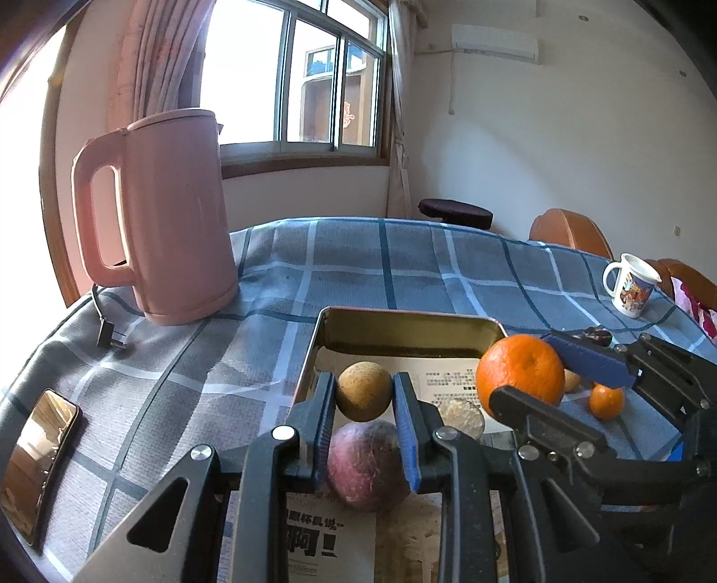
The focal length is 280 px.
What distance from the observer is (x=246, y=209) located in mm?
1130

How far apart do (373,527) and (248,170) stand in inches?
51.11

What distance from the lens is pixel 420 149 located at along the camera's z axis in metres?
2.289

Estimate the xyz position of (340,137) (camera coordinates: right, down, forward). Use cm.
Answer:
(-14.1, -117.0, 162.2)

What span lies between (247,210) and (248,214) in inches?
0.81

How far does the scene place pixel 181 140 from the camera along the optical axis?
0.615ft

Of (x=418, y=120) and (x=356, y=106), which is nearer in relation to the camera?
(x=356, y=106)

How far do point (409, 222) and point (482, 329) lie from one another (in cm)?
25.3

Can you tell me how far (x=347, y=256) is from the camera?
0.371 meters

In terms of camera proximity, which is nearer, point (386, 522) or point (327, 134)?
point (386, 522)

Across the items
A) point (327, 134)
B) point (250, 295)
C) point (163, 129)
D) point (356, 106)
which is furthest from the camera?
point (356, 106)

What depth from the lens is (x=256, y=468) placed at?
0.061 metres

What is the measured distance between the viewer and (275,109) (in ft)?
3.666

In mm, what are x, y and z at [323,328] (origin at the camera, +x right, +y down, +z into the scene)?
(-29, 15, 217)

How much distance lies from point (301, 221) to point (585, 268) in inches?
21.05

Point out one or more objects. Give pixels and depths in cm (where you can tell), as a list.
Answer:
- pink kettle [165,215]: 21.2 cm
- checked blue tablecloth [403,265]: 36.9 cm
- purplish round fruit [365,466]: 10.8 cm
- small tangerine [605,401]
- metal tray [412,324]: 23.0 cm
- small brown round fruit [364,390]: 10.8 cm

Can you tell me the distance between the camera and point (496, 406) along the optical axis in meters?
0.100

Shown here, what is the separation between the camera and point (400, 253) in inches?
14.99
